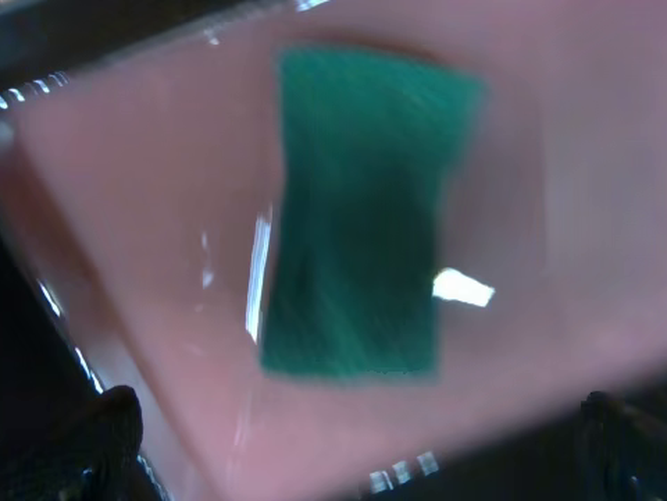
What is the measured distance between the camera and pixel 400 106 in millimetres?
138

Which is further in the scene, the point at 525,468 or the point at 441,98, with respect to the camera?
the point at 525,468

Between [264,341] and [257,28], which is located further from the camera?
[264,341]

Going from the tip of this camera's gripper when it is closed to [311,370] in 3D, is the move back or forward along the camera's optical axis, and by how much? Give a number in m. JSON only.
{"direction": "forward", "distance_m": 0.064}

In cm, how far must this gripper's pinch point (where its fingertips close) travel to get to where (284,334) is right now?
6.4

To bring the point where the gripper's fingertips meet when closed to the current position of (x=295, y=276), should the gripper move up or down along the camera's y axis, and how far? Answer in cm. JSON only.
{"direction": "up", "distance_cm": 2.6}

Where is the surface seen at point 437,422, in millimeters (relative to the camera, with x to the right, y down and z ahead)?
(39, 65, 168)

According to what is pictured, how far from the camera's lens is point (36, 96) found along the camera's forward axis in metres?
0.130

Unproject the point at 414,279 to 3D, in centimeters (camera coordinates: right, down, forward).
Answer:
(2.8, 1.0, 15.3)

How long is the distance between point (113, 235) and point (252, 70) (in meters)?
0.066

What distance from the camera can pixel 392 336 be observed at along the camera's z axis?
158mm

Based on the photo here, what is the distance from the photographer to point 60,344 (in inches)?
5.82

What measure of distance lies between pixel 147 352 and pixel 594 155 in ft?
0.534

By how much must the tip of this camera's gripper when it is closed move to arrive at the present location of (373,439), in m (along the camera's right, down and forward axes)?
(0.010, 0.037, 0.074)

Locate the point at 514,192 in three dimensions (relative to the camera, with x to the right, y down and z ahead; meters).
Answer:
(0.061, -0.019, 0.147)

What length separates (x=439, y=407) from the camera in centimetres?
16.7

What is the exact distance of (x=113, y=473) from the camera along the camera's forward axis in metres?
0.087

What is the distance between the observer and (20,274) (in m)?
0.142

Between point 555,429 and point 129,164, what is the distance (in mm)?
178

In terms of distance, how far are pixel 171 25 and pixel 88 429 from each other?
105mm

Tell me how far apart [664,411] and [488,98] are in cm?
13.4

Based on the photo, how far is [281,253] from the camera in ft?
0.484

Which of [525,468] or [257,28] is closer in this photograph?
[257,28]

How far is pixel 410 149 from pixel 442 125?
0.012m

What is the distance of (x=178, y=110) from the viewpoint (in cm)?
13.4
